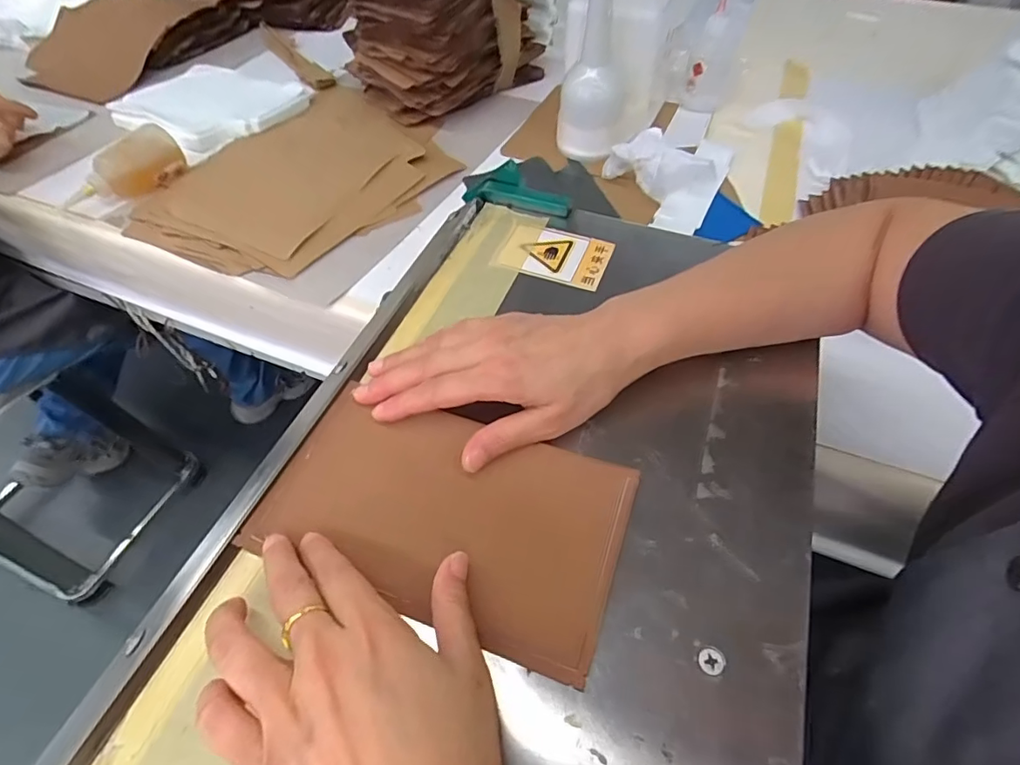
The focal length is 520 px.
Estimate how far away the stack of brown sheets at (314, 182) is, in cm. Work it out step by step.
Edge pixels: (125, 234), (463, 165)
True size: about 46.2 cm
Size in pixels = sqrt((463 - 125)^2 + (234 - 165)^2) = 345 px
Distance from the camera = focal length * true size / size in pixels = 520 * 46.2 / 345 = 69.6 cm
